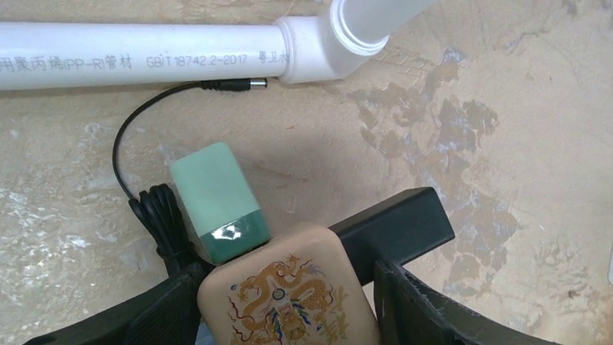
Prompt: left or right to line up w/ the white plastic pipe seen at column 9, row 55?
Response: From what I can see, left.

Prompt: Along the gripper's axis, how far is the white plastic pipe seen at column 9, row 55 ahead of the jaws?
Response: Roughly 5.3 centimeters ahead of the tips.

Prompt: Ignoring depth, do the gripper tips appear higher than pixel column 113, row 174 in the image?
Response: No.

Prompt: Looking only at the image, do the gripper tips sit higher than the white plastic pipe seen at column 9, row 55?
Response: No.

